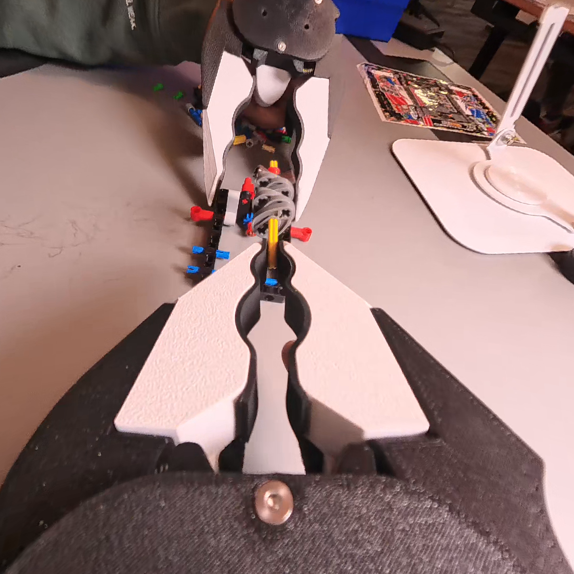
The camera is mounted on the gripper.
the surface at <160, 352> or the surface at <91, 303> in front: the surface at <160, 352>
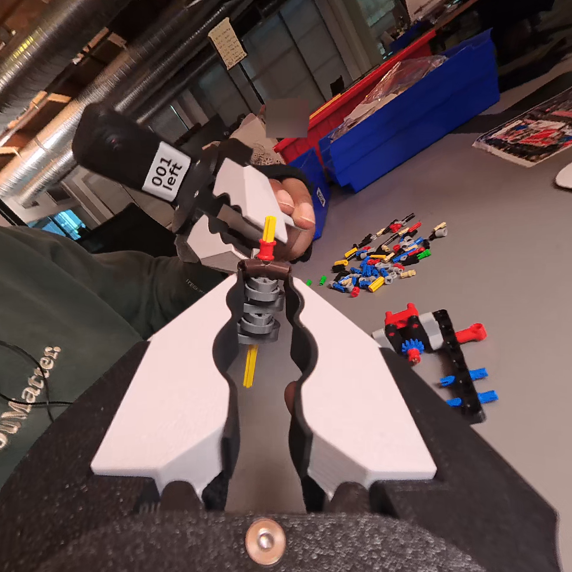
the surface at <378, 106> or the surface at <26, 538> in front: the surface at <26, 538>
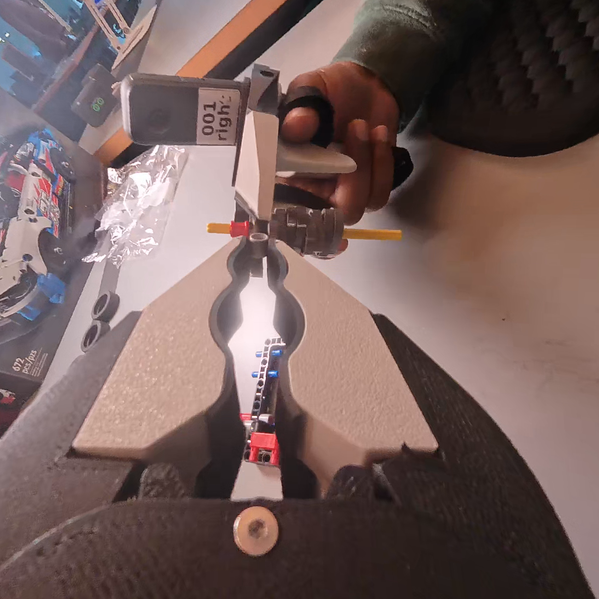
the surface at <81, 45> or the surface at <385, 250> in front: the surface at <385, 250>
